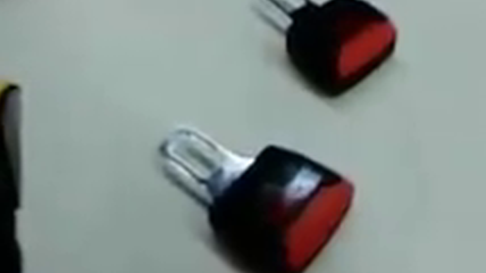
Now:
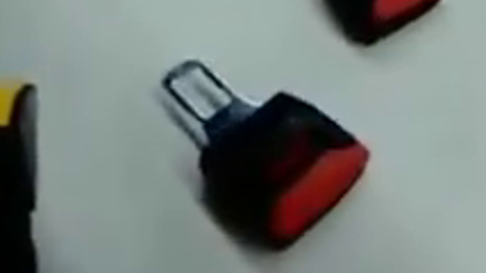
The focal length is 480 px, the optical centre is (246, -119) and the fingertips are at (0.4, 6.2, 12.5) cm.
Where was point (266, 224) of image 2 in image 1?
[277, 258]
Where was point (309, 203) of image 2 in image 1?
[311, 236]
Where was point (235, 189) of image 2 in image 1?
[244, 233]
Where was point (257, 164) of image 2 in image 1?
[261, 208]
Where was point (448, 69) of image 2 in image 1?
[412, 111]
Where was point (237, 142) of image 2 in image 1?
[237, 193]
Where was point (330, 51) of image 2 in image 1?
[301, 107]
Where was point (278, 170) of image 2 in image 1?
[281, 210]
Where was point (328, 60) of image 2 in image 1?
[301, 115]
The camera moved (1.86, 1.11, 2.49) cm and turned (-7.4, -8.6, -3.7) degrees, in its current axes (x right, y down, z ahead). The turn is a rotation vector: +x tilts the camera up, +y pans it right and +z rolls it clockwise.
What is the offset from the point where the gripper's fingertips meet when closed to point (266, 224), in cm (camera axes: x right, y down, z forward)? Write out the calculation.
Match in image 1: (277, 258)
Lens distortion: too large to triangulate
Depth by eye: about 13.3 cm
Right of the camera: about 0.7 cm
Down from the camera: about 11.6 cm
From the fingertips = (right, down, depth) - fingertips = (0.7, 11.6, 13.3) - (0.4, 6.2, 12.5) = (0.3, 5.4, 0.8) cm
Between the fingers? no
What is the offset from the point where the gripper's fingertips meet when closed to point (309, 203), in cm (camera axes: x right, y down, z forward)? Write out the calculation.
Match in image 1: (311, 236)
Lens distortion: too large to triangulate
Depth by eye: about 13.7 cm
Right of the camera: about 2.2 cm
Down from the camera: about 11.0 cm
From the fingertips = (right, down, depth) - fingertips = (2.2, 11.0, 13.7) - (0.4, 6.2, 12.5) = (1.8, 4.8, 1.2) cm
Between the fingers? no
